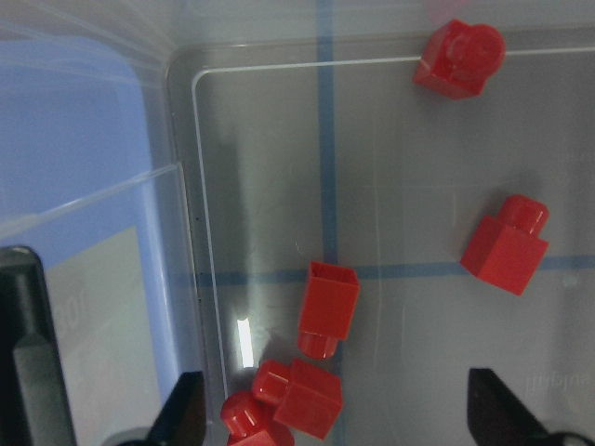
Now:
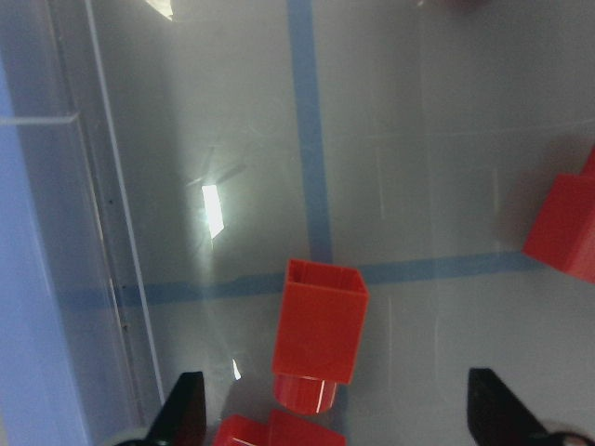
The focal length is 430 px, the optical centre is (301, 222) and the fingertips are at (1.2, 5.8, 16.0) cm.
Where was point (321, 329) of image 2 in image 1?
[329, 305]
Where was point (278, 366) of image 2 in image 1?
[301, 327]
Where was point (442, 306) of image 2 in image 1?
[407, 295]
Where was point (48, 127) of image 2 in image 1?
[166, 174]
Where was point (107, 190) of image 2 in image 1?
[195, 211]
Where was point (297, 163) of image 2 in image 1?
[318, 200]
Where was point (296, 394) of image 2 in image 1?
[311, 345]
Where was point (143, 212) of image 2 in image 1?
[218, 227]
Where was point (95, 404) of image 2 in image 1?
[183, 348]
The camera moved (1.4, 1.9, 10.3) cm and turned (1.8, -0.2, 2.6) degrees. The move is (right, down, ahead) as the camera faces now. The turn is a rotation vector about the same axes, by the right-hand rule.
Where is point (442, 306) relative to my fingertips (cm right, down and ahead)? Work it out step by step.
Same point in image 1: (407, 295)
Lens distortion: small
With the camera's turn undone = (407, 295) rotated by (-1.8, 0.2, -2.6) degrees = (413, 304)
Parallax in x = 413 - 442 = -29 px
Pixels from centre = 413 - 301 = 112 px
Depth = (focal length · move right - pixels from centre · move ahead) / parallax = (430 · 1.4 - 112 · 10.3) / (-29) = (602 - 1153.6) / (-29) = -551.6 / (-29) = 19.0 cm
Right of the camera = (x - centre x) · depth / focal length = (442 - 301) · 19.0 / 430 = 6.2 cm
Down from the camera = (y - centre y) · depth / focal length = (306 - 222) · 19.0 / 430 = 3.7 cm
Offset = (right, down, depth) - fingertips = (6.2, 3.7, 19.0) - (1.2, 5.8, 16.0) = (5.0, -2.1, 3.0) cm
Between the fingers? no
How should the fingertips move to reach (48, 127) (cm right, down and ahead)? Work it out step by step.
Same point in image 1: (166, 174)
Lens distortion: small
With the camera's turn undone = (166, 174) rotated by (-1.8, 0.2, -2.6) degrees = (166, 194)
Parallax in x = 166 - 48 = 118 px
Pixels from centre = 166 - 301 = -135 px
Depth = (focal length · move right - pixels from centre · move ahead) / parallax = (430 · 1.4 - (-135) · 10.3) / 118 = (602 - (-1390.5)) / 118 = 1992.5 / 118 = 16.9 cm
Right of the camera = (x - centre x) · depth / focal length = (48 - 301) · 16.9 / 430 = -9.9 cm
Down from the camera = (y - centre y) · depth / focal length = (127 - 222) · 16.9 / 430 = -3.7 cm
Offset = (right, down, depth) - fingertips = (-9.9, -3.7, 16.9) - (1.2, 5.8, 16.0) = (-11.1, -9.5, 0.9) cm
Between the fingers? no
